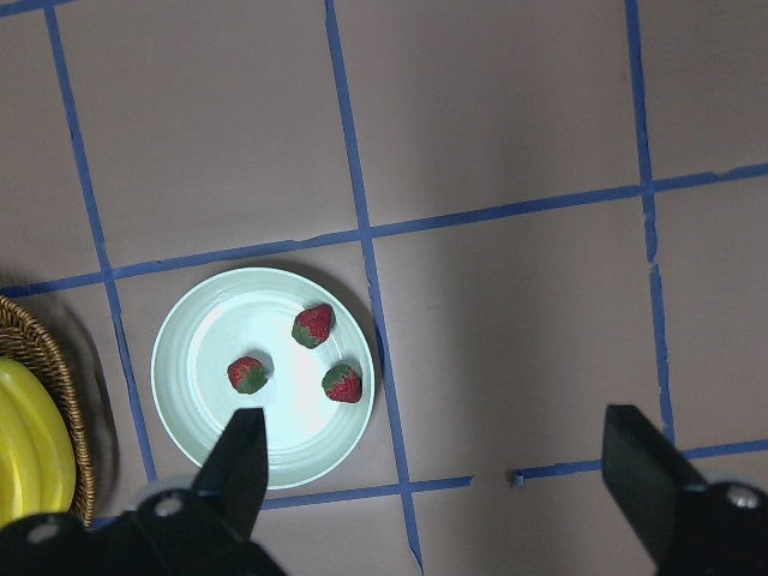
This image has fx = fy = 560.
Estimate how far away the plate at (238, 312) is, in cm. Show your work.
Real size: about 19.7 cm
Edges: (156, 339), (371, 411)
Size in the image = sqrt((371 - 156)^2 + (411 - 339)^2) = 227 px
Distance from the camera = focal length * real size / size in the image = 560 * 19.7 / 227 = 48.6 cm
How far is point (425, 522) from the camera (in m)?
0.52
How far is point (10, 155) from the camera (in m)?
0.49
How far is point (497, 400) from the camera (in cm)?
49.7
